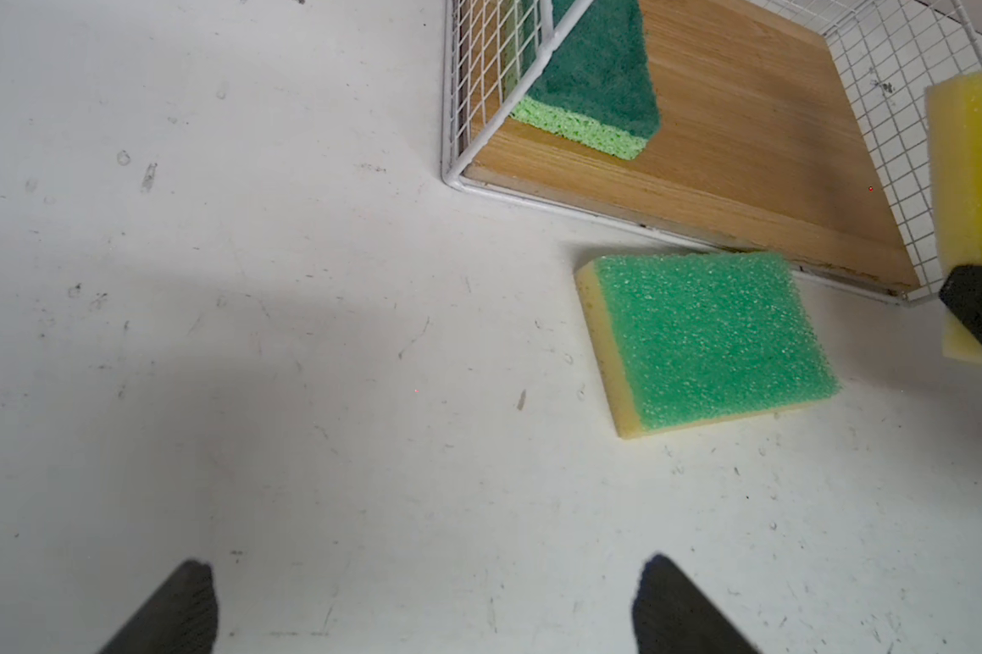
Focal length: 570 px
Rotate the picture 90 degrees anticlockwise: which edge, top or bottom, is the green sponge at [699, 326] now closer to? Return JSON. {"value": "top"}
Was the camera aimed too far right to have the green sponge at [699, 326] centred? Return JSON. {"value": "no"}
